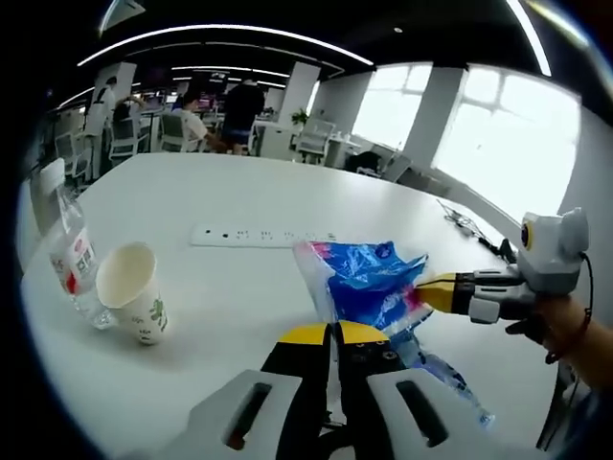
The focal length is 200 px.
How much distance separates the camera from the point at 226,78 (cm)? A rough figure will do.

Approximately 200 cm

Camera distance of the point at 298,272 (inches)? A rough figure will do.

Approximately 11 in

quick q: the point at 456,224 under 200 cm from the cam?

Yes

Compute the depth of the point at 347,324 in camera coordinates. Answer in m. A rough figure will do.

Approximately 0.11 m

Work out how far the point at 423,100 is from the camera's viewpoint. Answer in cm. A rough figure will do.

Approximately 232 cm

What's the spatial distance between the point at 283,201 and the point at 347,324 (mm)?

Approximately 405 mm

